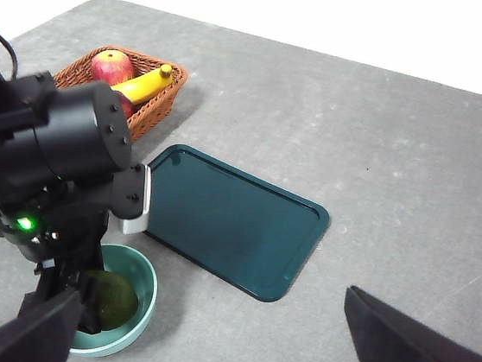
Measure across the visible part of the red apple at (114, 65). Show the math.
Physical size: about 6.9 cm
Opposite edges: (92, 73), (130, 60)
Size in the image = sqrt((130 - 92)^2 + (73 - 60)^2) = 40 px
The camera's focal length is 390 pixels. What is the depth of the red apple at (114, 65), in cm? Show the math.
Depth = focal length * physical size / size in the image = 390 * 6.9 / 40 = 67.3 cm
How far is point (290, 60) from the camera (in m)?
0.780
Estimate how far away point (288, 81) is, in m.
0.730
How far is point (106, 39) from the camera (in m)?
0.856
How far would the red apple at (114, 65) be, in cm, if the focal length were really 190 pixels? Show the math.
Depth = focal length * physical size / size in the image = 190 * 6.9 / 40 = 32.8 cm
